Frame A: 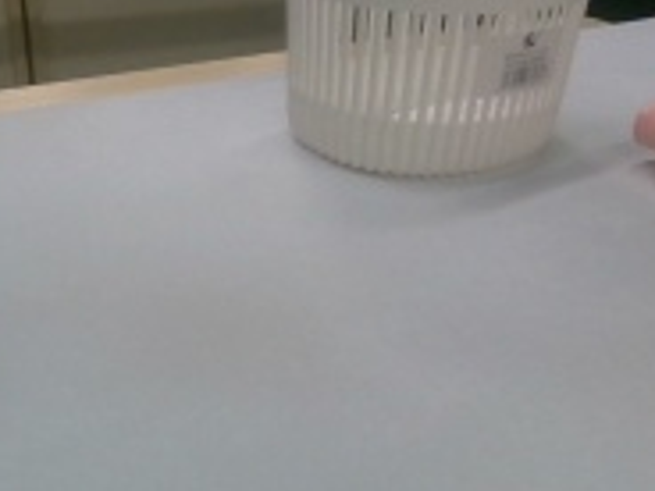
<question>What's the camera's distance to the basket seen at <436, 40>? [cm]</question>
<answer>33.7 cm</answer>
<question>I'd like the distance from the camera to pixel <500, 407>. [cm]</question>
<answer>24.5 cm</answer>
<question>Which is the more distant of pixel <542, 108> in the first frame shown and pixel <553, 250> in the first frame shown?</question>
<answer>pixel <542, 108> in the first frame shown</answer>
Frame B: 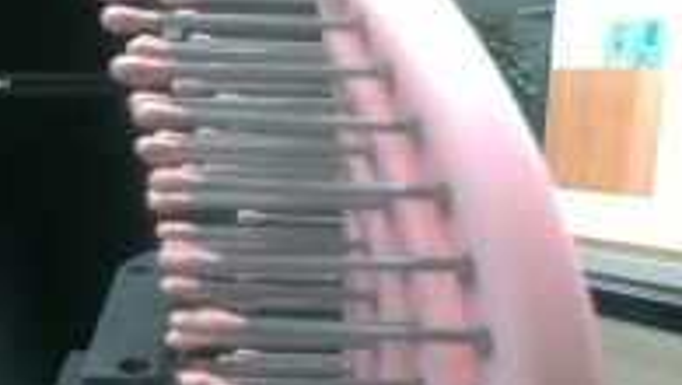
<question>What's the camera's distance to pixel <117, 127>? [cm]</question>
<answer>148.1 cm</answer>
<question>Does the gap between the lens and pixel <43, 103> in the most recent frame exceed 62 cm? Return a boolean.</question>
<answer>true</answer>
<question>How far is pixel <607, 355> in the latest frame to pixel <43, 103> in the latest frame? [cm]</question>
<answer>113.7 cm</answer>
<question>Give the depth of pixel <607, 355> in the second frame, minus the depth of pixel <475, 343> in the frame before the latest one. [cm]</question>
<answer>119.9 cm</answer>
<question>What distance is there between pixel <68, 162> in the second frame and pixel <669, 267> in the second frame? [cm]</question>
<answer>106.3 cm</answer>
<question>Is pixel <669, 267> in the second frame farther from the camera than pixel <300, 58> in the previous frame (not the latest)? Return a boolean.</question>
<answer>true</answer>
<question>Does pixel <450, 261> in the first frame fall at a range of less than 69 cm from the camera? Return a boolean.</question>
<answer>true</answer>
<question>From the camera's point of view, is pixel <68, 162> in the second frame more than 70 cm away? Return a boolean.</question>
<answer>true</answer>
